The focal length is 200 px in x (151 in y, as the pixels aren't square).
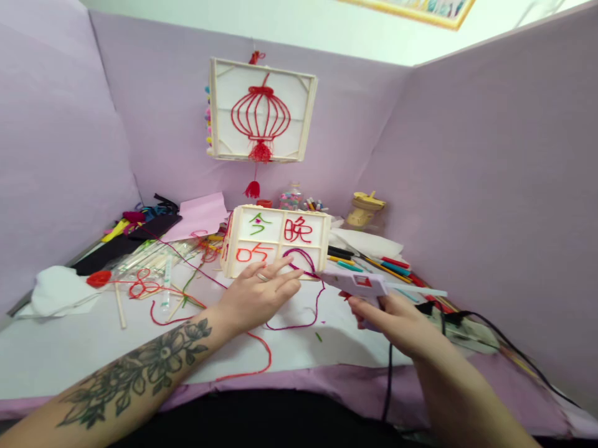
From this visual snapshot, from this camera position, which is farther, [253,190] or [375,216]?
[375,216]

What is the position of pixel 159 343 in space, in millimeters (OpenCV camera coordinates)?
(-160, 185, 202)

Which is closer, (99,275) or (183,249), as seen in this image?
(99,275)

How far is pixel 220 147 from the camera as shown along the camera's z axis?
36.9cm

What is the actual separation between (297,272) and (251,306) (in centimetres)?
9.7

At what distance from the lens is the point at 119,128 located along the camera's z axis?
45.9cm

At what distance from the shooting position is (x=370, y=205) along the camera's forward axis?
610mm

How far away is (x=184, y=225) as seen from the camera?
20.22 inches

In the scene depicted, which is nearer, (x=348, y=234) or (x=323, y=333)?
(x=323, y=333)

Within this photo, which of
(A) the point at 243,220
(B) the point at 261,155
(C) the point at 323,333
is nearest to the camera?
(A) the point at 243,220

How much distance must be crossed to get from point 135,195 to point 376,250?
0.791 m

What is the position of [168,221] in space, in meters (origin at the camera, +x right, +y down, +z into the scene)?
(-0.402, -0.010, 0.546)

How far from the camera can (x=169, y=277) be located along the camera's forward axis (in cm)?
34.7

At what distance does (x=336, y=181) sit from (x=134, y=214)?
0.713 meters

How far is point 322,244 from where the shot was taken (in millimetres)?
343

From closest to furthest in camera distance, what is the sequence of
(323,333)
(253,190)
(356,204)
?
(323,333), (253,190), (356,204)

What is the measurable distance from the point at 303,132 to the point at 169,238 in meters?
0.453

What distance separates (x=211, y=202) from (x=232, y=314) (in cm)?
50.3

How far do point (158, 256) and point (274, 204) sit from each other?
0.451 m

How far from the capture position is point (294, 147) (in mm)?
427

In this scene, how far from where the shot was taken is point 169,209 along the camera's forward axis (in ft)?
2.043

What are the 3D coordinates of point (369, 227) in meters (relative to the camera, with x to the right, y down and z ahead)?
(0.211, 0.015, 0.654)

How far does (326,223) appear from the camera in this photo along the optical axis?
0.347 metres
